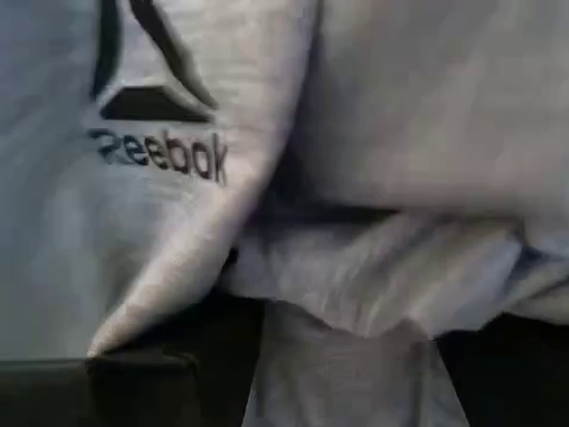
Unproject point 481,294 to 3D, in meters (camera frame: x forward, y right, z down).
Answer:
(0.067, 0.036, 0.015)

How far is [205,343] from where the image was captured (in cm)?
6.3

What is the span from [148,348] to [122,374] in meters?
0.023

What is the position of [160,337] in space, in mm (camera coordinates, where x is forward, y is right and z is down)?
(65, -20, 21)

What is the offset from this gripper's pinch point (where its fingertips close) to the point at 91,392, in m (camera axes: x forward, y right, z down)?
(-0.071, -0.036, -0.003)

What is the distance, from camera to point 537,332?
64mm

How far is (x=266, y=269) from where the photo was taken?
80 millimetres

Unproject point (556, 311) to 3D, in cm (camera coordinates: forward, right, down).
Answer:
(6.6, 5.0, 1.8)

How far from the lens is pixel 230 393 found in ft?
0.243

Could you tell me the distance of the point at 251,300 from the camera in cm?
8.4

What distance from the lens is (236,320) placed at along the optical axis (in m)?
0.075

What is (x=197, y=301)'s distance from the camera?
0.074 m

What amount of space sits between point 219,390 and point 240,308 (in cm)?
1.6

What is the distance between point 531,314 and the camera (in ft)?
0.222

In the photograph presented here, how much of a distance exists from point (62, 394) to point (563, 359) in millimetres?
67

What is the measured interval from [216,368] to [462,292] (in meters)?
0.045

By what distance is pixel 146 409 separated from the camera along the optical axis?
0.044m

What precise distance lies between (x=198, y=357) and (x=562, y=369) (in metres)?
0.055
